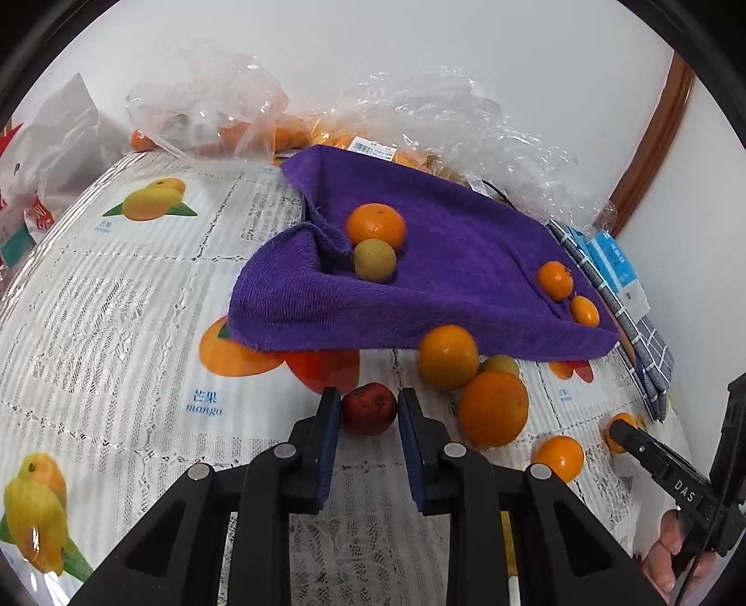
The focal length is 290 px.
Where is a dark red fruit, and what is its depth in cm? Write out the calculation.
Location: (369, 408)
Opposite edges: (365, 384), (373, 436)
Size in the image = √((373 - 365)² + (436 - 384)²) = 53 px
Physical size ≈ 2.2 cm
Depth = focal length × physical size / size in the image = 290 × 2.2 / 53 = 12.0 cm
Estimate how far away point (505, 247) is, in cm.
29.3
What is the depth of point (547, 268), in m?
0.253
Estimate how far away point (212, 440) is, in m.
0.098
